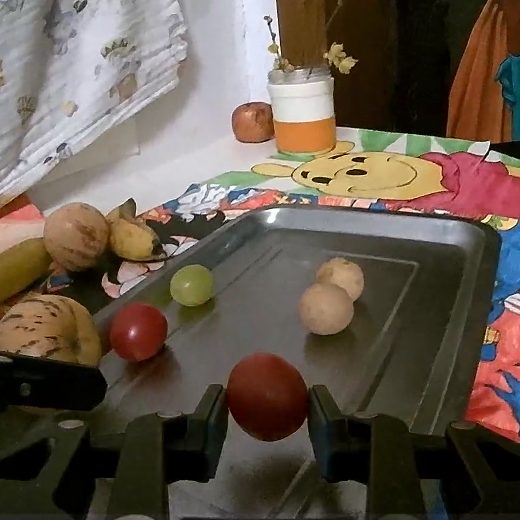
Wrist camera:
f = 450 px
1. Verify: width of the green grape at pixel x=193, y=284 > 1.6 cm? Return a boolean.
True
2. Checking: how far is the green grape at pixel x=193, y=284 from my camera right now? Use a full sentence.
In camera coordinates, the green grape at pixel x=193, y=284 has a depth of 26.7 cm.
